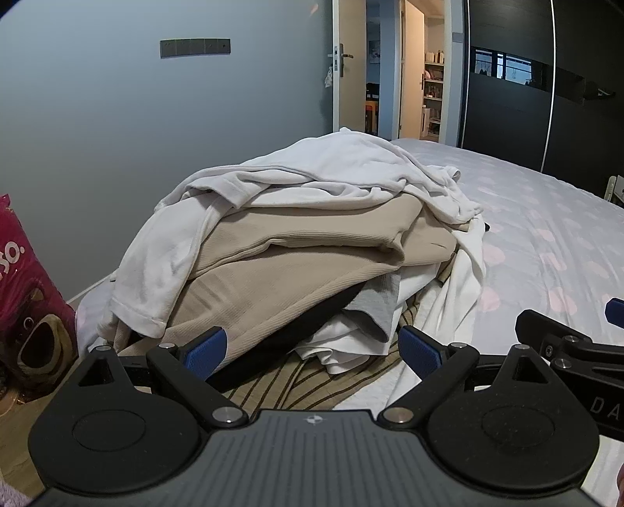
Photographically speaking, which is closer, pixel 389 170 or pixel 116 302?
pixel 116 302

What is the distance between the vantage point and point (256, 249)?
0.770 ft

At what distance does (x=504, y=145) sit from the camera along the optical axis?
196.9 centimetres

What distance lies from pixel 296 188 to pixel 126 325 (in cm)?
21.1

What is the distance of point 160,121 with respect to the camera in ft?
2.92

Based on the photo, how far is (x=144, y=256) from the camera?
0.23 metres

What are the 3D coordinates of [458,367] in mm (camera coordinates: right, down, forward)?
(45, 34, 77)

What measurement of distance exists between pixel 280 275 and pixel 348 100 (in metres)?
1.60

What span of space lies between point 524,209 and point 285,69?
1.22 m

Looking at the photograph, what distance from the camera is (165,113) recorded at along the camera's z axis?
35.13 inches

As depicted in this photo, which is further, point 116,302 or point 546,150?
point 546,150

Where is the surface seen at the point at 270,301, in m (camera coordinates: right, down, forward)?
(-0.033, 0.034, 0.218)

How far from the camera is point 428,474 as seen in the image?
40mm

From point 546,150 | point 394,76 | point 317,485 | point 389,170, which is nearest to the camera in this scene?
point 317,485

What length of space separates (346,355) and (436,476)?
201 mm

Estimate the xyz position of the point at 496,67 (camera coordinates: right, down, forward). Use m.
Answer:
(1.564, -1.626, 1.680)

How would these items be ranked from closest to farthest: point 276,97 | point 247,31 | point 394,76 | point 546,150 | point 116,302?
point 116,302 < point 247,31 < point 276,97 < point 546,150 < point 394,76

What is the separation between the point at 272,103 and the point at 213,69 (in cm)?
36.7

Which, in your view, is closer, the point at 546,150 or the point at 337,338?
the point at 337,338

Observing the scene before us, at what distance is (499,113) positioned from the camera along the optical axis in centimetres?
187.8

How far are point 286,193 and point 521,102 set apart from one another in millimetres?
2567

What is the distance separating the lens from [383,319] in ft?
0.79

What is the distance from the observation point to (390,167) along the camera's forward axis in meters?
0.34
